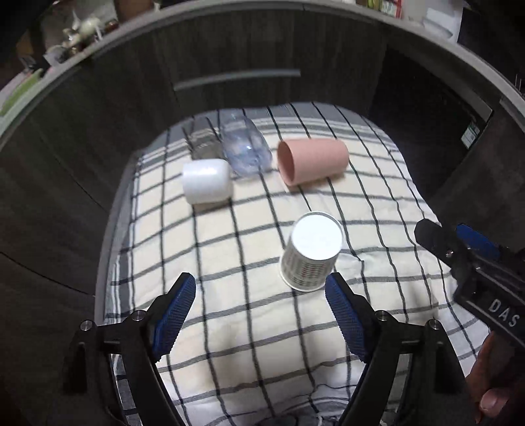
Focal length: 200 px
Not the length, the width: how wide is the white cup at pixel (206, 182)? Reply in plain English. The real width of the white cup at pixel (206, 182) is roughly 6.7 cm.
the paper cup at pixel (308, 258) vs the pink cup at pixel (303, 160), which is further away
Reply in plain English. Seen from the camera, of the paper cup at pixel (308, 258) and the pink cup at pixel (303, 160) the further one is the pink cup.
